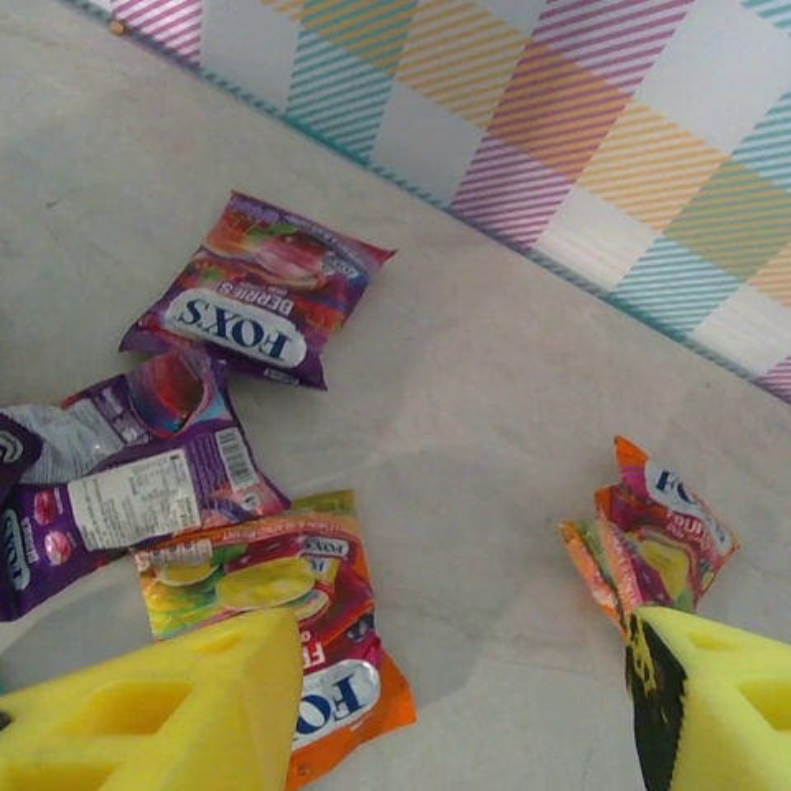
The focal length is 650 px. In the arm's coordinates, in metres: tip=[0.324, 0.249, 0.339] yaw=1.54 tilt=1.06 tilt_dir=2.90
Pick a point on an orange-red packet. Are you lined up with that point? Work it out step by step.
Orange-red packet: at (299, 559)
Where the gripper would land, going straight down: (254, 757)
Offset right in the picture ~ 0.006 m
Offset up in the picture ~ 0.099 m
Picture right, in the arm's axes = (cos(yaw), sin(yaw)) = (cos(1.54), sin(1.54)) = (0.031, 1.000)
Picture up, in the arm's axes = (-sin(yaw), cos(yaw)) = (-1.000, 0.031)
Move = offset right * picture right + offset up * picture up = 0.006 * (0.031, 1.000) + 0.099 * (-1.000, 0.031) = (-0.099, 0.009) m
Goal = tip + move = (0.324, 0.249) + (-0.099, 0.009) = (0.225, 0.258) m
Distance to move = sqrt((-0.099)**2 + 0.009**2) = 0.099 m
Lined up (within 0.02 m)? 0.099 >= 0.02, so no
